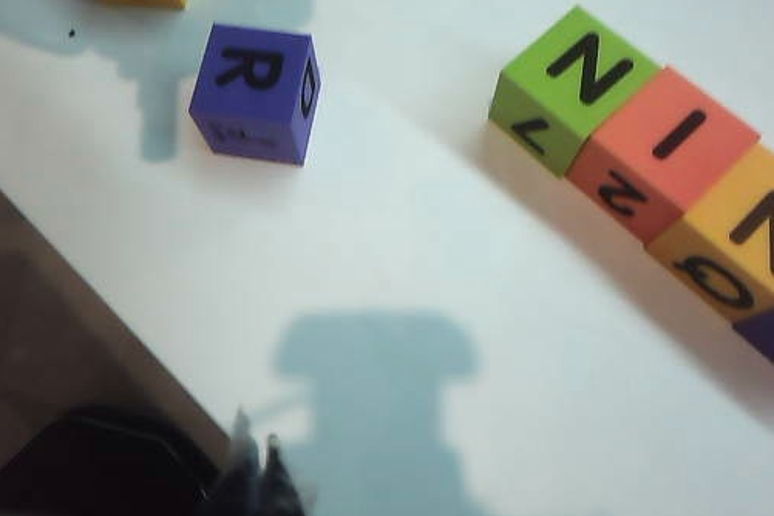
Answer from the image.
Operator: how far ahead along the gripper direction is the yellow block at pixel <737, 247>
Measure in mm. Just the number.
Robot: 174
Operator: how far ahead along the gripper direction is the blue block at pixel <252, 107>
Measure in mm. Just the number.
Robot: 242
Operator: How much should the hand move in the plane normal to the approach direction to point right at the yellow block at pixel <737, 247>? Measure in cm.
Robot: right 17, down 9
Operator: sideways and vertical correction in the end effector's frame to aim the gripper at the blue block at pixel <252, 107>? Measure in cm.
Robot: left 3, down 6
